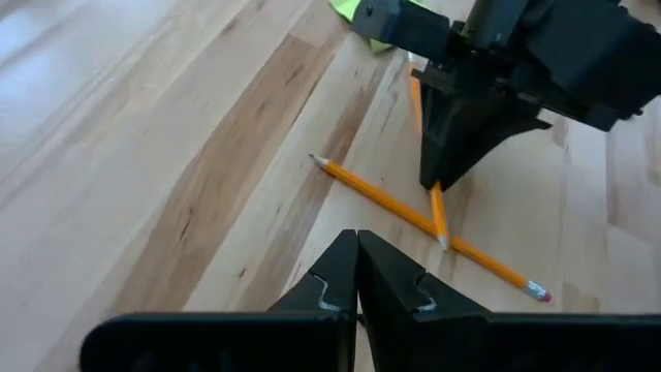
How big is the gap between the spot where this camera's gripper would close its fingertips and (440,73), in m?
0.12

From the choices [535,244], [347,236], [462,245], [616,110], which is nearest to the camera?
[347,236]

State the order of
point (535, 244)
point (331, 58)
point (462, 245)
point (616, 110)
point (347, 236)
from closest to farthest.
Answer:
point (347, 236), point (616, 110), point (462, 245), point (535, 244), point (331, 58)

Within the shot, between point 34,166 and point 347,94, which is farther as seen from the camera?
point 347,94

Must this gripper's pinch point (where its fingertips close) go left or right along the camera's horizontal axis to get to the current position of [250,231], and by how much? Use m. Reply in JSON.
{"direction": "left", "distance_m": 0.061}

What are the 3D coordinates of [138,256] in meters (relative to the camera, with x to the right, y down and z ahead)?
(-0.107, 0.038, 0.184)

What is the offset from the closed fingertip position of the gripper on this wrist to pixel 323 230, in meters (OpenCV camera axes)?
(-0.016, 0.008, 0.107)

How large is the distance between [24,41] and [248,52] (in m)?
0.14

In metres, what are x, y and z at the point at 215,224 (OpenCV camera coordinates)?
(-0.071, 0.022, 0.202)

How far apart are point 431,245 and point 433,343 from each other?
7.53 inches

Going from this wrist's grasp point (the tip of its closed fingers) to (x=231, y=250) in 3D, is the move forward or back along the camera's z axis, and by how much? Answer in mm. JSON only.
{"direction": "forward", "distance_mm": 88}

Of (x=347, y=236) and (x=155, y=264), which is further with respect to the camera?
(x=155, y=264)

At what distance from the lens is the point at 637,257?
27.3cm

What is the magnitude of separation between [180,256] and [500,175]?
0.24 metres

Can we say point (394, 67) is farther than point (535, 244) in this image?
Yes

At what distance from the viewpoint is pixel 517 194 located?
0.885 feet

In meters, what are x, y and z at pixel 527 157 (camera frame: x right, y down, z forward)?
(0.170, -0.027, 0.290)

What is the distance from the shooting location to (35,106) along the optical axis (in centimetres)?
20.4

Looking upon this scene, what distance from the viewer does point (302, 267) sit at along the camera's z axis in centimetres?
20.4

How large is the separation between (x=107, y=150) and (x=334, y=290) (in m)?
0.20

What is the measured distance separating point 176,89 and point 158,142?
0.145ft

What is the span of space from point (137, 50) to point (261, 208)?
0.15 meters

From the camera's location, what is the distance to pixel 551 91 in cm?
18.1

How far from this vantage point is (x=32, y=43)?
0.724 feet

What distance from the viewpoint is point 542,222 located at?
0.26 metres

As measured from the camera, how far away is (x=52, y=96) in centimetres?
20.9

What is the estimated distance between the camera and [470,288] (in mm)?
225
